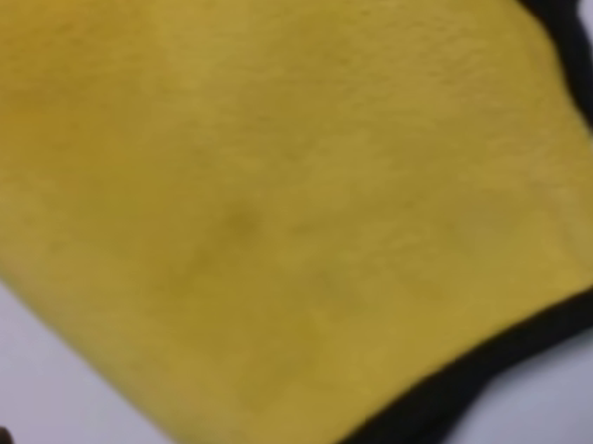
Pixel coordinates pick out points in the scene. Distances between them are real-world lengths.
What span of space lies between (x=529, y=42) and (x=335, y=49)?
1.66 inches

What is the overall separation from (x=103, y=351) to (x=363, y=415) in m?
0.059

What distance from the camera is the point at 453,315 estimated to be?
19.4cm

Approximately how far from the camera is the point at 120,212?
0.596ft

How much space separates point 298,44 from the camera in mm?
186

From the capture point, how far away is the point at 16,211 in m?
0.178

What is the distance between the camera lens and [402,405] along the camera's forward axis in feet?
0.632

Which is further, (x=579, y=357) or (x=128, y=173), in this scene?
(x=579, y=357)

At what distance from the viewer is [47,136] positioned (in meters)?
0.179

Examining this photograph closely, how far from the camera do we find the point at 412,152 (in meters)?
0.190

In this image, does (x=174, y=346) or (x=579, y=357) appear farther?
(x=579, y=357)

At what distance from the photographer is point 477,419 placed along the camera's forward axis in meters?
0.226

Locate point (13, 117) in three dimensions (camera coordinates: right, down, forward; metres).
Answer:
(-0.057, -0.021, 0.178)

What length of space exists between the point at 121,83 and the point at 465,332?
9.3cm

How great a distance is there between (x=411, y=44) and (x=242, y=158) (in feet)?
0.143

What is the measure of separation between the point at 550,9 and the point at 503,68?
0.018 meters

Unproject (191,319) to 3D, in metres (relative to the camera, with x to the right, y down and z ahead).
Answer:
(-0.023, 0.021, 0.184)

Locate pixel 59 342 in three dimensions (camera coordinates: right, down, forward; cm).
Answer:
(-5.8, 3.0, 21.1)

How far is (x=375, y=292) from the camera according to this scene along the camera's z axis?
194 mm

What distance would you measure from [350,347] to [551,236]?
0.052 m

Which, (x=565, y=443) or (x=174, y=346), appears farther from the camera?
(x=565, y=443)
